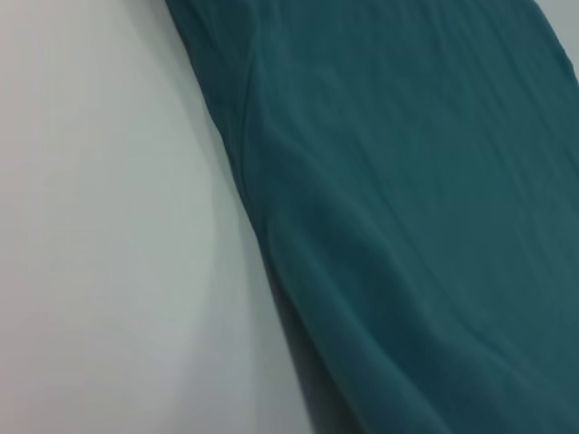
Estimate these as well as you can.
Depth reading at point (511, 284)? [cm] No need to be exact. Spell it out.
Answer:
thirty-nine centimetres
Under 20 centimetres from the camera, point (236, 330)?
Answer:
no
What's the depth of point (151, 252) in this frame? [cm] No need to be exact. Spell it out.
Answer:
twenty-six centimetres
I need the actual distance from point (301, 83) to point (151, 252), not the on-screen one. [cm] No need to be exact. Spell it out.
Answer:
thirteen centimetres
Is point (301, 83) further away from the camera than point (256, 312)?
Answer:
yes
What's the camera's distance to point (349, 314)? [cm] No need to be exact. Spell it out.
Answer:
twenty-nine centimetres
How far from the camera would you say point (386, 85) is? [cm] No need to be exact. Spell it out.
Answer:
forty-one centimetres
